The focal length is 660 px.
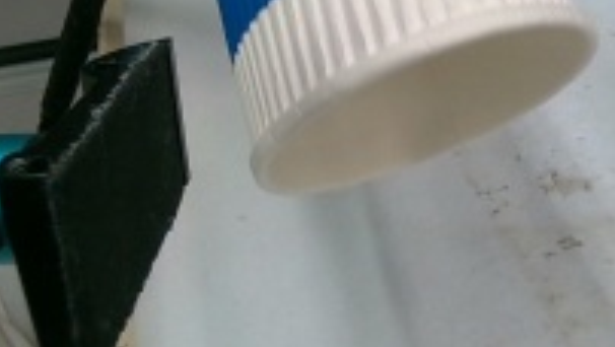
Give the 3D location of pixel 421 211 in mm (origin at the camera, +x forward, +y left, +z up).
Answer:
(268, -47, -15)

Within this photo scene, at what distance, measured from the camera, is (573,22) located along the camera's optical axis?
0.346 ft

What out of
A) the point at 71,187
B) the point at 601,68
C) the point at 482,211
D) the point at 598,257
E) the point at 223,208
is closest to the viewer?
the point at 71,187

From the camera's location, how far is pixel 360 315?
24.0 cm

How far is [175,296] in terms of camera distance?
10.13 inches

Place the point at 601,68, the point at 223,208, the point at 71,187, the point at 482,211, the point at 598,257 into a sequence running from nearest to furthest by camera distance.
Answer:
1. the point at 71,187
2. the point at 598,257
3. the point at 482,211
4. the point at 223,208
5. the point at 601,68

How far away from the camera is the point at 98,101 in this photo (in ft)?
0.29

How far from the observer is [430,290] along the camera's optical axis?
0.24 m

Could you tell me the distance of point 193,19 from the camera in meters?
0.39

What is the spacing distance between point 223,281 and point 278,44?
161mm

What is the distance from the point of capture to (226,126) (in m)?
0.32

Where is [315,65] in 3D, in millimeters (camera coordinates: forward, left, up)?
(106, -1, 17)

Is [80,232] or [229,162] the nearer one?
[80,232]

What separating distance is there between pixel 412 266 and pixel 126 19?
245 millimetres

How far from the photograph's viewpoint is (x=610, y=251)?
0.24m

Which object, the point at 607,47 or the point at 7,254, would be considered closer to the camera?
the point at 7,254

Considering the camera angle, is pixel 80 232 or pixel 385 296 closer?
pixel 80 232

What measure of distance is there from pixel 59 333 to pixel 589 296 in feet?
0.65

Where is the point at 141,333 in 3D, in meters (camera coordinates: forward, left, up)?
(0.249, 0.059, -0.057)

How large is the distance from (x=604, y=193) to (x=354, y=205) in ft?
0.33

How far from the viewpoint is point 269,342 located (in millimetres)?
238

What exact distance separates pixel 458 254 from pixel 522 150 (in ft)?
0.21

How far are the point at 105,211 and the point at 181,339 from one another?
16.8cm
